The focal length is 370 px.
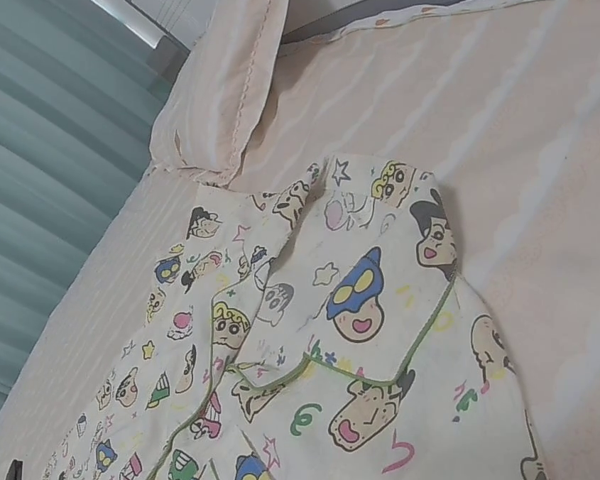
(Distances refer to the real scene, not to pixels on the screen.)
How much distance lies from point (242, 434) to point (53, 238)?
162.7 cm

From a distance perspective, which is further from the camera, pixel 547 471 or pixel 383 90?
pixel 383 90

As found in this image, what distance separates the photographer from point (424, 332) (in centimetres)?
19.4

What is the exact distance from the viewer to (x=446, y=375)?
0.17 m

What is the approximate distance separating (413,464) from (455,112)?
11.23 inches

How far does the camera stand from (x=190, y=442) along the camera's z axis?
25.5cm

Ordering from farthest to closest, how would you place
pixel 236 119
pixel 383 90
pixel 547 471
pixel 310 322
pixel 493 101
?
pixel 236 119, pixel 383 90, pixel 493 101, pixel 310 322, pixel 547 471

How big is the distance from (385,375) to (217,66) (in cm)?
57.9

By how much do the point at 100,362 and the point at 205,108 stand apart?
18.07 inches

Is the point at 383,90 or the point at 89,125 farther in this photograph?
the point at 89,125

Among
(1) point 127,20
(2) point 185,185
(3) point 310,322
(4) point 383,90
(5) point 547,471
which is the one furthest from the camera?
(1) point 127,20

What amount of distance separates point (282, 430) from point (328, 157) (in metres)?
0.25

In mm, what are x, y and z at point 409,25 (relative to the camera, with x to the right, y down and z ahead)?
(150, -295, 491)

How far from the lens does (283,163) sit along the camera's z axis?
1.593ft

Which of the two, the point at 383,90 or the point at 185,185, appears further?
the point at 185,185

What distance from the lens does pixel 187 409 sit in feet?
0.92

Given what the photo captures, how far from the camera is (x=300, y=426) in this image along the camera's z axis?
0.20 metres

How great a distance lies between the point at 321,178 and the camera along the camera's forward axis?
354 millimetres

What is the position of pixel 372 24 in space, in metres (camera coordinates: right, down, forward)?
(0.117, -0.339, 0.569)

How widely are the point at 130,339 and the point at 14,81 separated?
150.1cm

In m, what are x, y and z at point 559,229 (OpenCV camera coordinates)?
(0.147, -0.013, 0.195)

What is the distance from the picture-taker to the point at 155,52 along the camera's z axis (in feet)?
4.99

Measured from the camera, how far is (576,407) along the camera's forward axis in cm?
13.5
